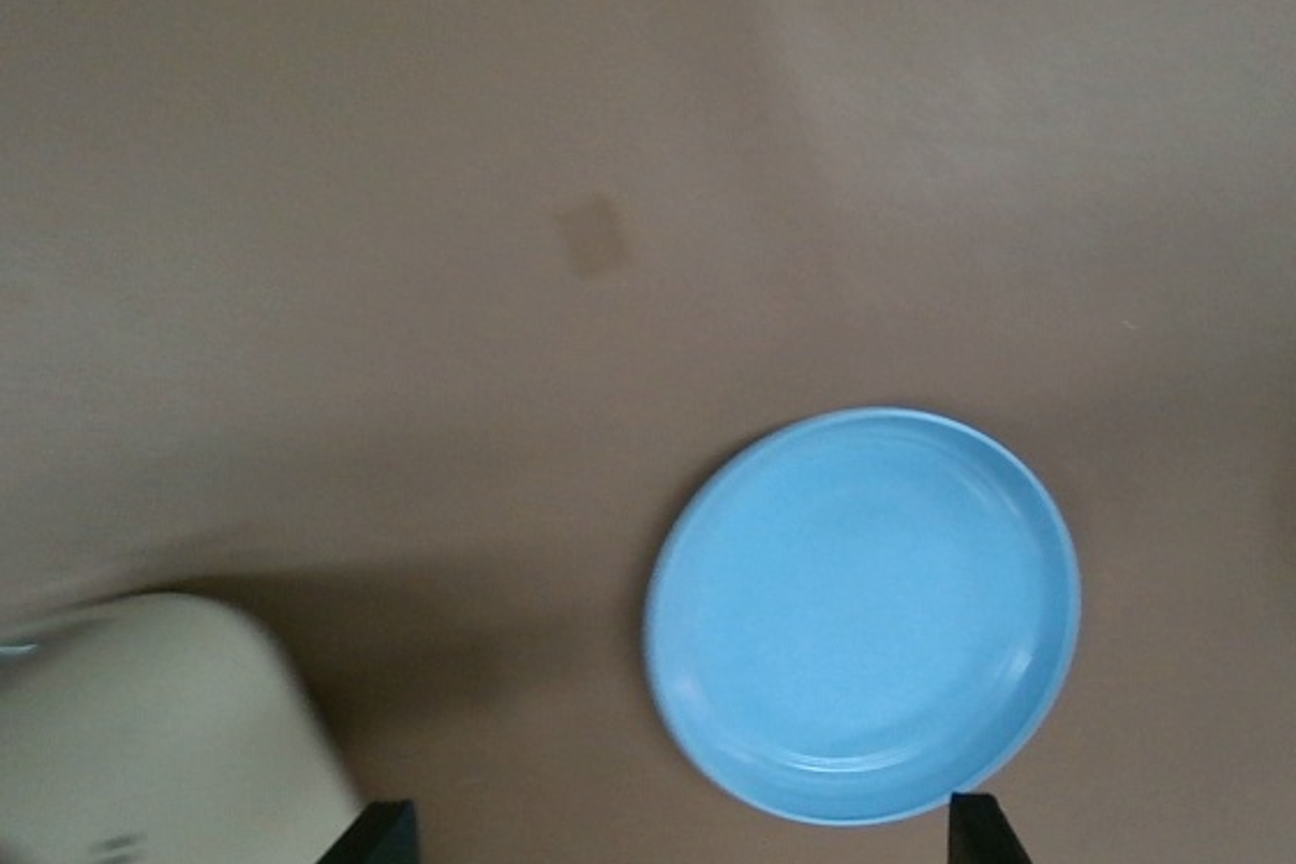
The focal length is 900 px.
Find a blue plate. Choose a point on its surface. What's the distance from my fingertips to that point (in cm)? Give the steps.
Where the fingertips would meet: at (690, 817), depth ~ 16.4 cm
Blue plate: at (862, 617), depth ~ 42.1 cm
Forward = object depth - fingertip depth = 42.1 - 16.4 = 25.7 cm
Right of the fingertips ~ 6.5 cm
Down from the fingertips ~ 0.3 cm
Total distance = sqrt(forward**2 + right**2 + down**2) = sqrt(25.7**2 + 6.5**2 + 0.3**2) = 26.5 cm
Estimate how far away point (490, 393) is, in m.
0.378
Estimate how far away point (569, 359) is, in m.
0.380
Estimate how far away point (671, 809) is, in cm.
43.2
